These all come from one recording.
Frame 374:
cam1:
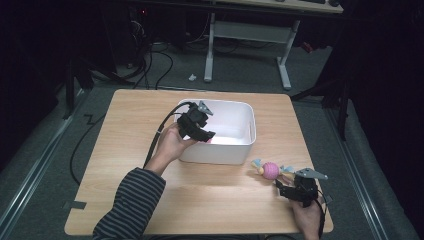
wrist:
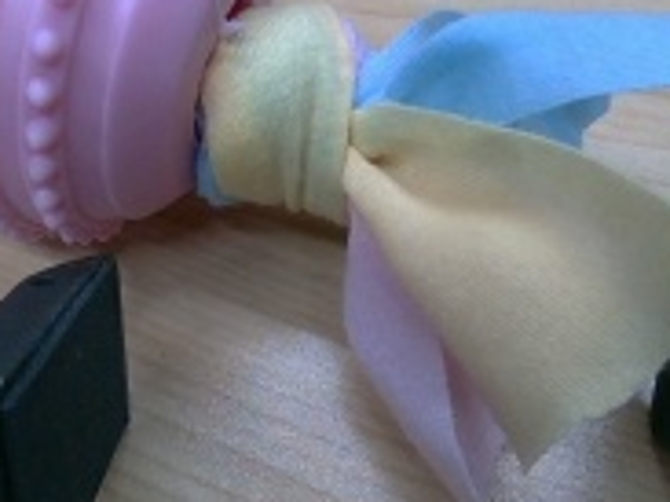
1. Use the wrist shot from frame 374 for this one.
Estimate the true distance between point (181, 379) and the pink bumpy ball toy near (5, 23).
5.0 cm
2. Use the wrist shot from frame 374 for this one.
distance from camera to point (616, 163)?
12.4 cm
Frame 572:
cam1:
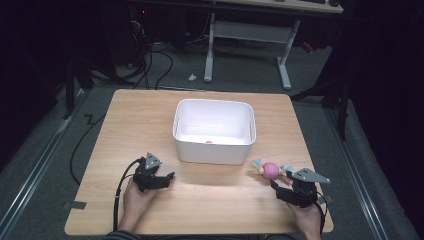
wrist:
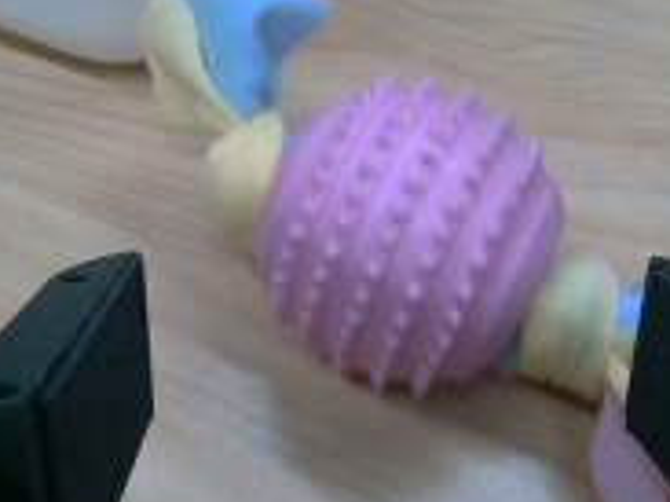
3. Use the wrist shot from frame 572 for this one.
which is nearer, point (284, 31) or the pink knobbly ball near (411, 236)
the pink knobbly ball near (411, 236)
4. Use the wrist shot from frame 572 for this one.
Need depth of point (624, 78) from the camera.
22.2 cm
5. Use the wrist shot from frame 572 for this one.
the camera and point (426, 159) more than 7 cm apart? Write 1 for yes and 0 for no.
1
